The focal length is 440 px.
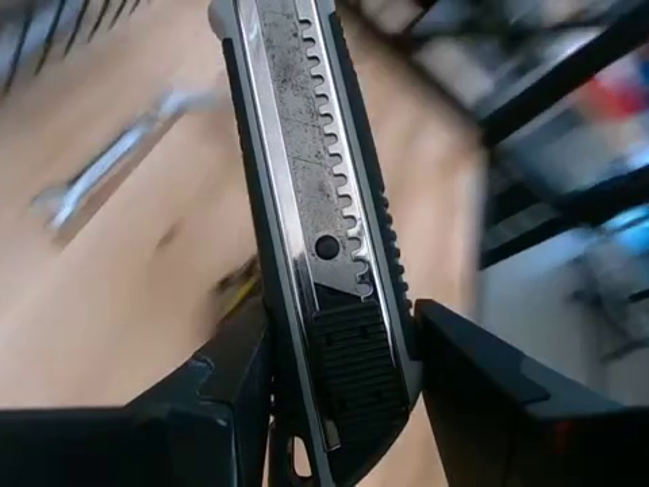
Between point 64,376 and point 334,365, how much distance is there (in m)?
0.226

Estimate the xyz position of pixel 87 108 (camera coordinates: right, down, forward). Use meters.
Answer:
(-0.183, -0.104, 0.329)

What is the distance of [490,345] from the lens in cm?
8.1

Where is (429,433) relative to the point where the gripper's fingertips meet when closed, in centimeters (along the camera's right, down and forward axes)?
(8.6, 14.6, 27.4)

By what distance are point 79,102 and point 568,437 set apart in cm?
37.5

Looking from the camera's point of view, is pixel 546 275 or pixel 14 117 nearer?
pixel 14 117

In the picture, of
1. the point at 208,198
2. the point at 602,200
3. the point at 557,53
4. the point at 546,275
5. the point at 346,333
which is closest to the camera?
the point at 346,333

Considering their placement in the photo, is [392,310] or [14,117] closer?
[392,310]

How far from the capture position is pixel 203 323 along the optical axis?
0.309m

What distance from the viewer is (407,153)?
562mm

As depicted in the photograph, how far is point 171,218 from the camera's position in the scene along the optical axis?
0.330 metres

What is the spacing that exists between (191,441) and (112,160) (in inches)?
12.50

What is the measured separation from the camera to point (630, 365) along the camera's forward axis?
2.503 metres

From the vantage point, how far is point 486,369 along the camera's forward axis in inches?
2.89

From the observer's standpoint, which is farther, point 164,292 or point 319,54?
point 164,292

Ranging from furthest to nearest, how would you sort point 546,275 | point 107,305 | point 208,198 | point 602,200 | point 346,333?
point 546,275, point 602,200, point 208,198, point 107,305, point 346,333

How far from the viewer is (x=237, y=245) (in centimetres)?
35.5

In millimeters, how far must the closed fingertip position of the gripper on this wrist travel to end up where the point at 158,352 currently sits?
213

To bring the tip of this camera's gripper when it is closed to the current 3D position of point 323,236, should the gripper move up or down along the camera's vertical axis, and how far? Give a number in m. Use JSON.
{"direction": "up", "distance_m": 0.022}

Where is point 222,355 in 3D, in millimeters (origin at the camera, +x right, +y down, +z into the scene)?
(-17, 19, 73)

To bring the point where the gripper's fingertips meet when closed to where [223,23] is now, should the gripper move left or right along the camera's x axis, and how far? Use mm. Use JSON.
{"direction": "left", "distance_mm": 28}

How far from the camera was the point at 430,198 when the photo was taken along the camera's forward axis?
0.547 metres

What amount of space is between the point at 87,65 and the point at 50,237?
15.9cm

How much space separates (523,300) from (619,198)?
160.0cm

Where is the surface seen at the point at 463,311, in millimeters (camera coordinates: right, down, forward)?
(152, 75, 486)

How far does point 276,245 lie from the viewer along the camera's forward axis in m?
0.088

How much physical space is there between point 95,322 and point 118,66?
22.4 cm
